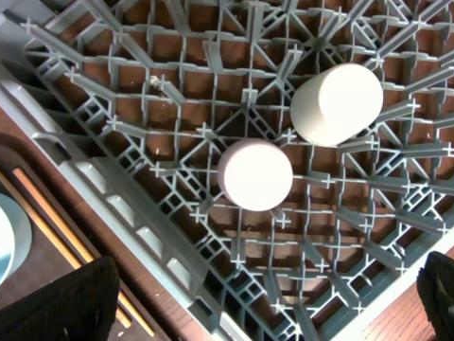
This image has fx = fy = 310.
### Viewing the camera frame through a mirror by mistake, on which side of the gripper would the white cup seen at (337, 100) seem to be, left or right?
Left

### Should an alarm that triggers when the white cup is right of the gripper in the camera view stay silent?
No

